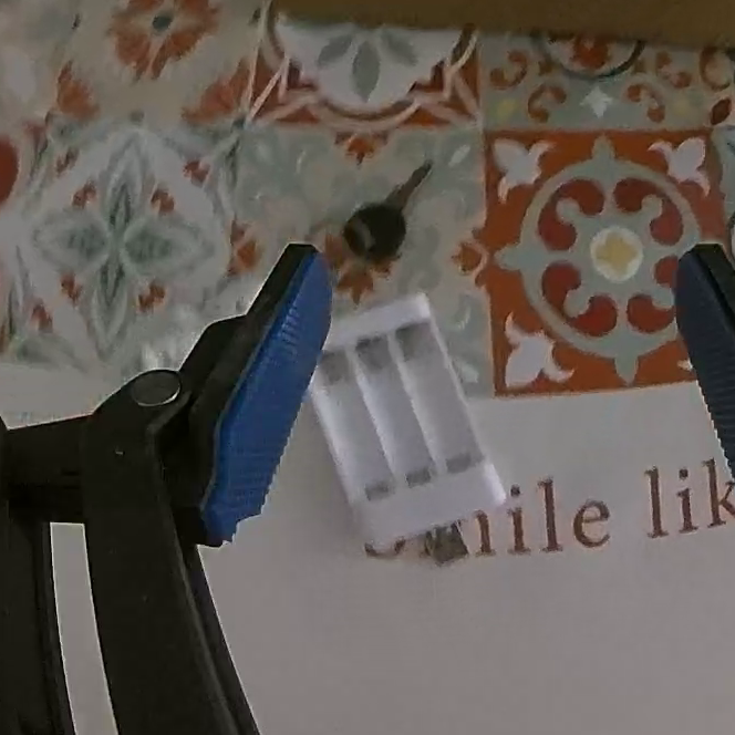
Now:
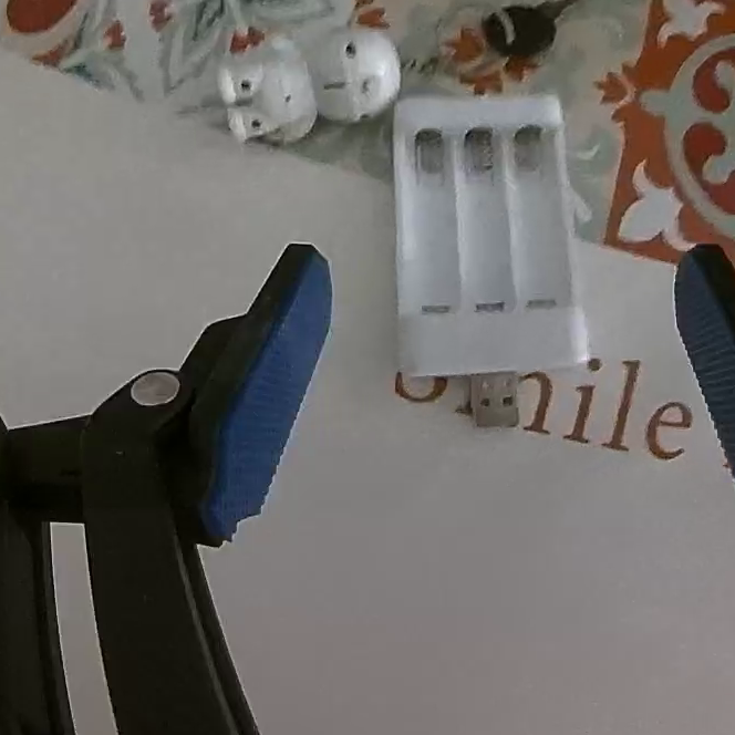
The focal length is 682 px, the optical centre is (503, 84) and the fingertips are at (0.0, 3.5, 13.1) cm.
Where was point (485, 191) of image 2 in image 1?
[386, 386]
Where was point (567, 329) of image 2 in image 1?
[483, 480]
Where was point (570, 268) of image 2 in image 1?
[472, 431]
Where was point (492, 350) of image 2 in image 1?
[430, 509]
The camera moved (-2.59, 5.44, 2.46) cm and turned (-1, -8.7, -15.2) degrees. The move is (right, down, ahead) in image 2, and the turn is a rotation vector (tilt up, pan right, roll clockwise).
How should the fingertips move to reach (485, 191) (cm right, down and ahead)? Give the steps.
In image 1: (386, 386)
Lens distortion: too large to triangulate
Estimated depth ≈ 18.4 cm
Right of the camera = (x − centre x) × depth ÷ focal length = (485 − 503) × 18.4 ÷ 682 = -0.5 cm
Down from the camera = (y − centre y) × depth ÷ focal length = (191 − 84) × 18.4 ÷ 682 = 2.9 cm
From the fingertips = (right, down, depth) − fingertips = (-0.5, 2.9, 18.4) − (0.0, 3.5, 13.1) = (-0.5, -0.6, 5.3) cm
Between the fingers? no
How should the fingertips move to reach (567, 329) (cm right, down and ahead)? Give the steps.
In image 1: (483, 480)
Lens distortion: too large to triangulate
Estimated depth ≈ 16.1 cm
Right of the camera ≈ 1.6 cm
Down from the camera ≈ 6.1 cm
From the fingertips = (right, down, depth) − fingertips = (1.6, 6.1, 16.1) − (0.0, 3.5, 13.1) = (1.6, 2.6, 3.0) cm
Between the fingers? no
